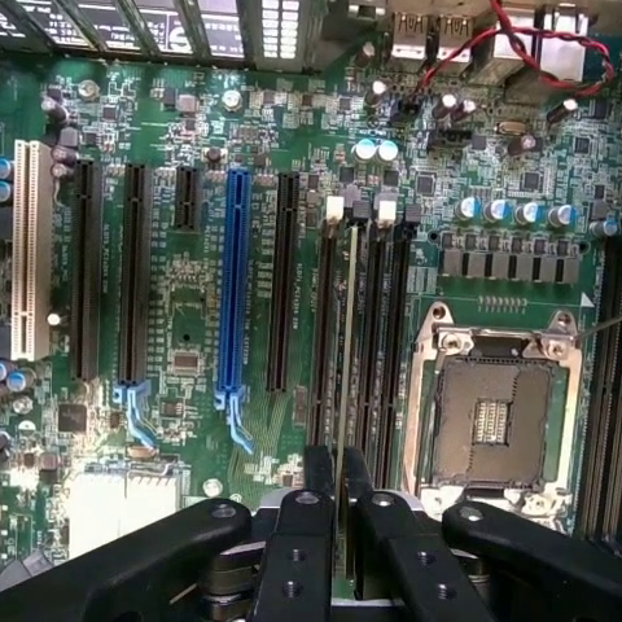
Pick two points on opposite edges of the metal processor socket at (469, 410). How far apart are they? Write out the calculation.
Real size ≈ 7.6 cm
Edge pixels: (408, 407), (576, 418)
Apparent size = sqrt((576 - 408)^2 + (418 - 407)^2) = 168 px
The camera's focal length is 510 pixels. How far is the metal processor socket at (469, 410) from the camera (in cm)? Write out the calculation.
Depth = focal length * real size / apparent size = 510 * 7.6 / 168 = 23.1 cm
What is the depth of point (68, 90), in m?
0.20
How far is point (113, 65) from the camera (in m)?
0.20
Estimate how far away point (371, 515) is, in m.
0.10
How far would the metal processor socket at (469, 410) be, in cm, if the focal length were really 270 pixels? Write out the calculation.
Depth = focal length * real size / apparent size = 270 * 7.6 / 168 = 12.2 cm
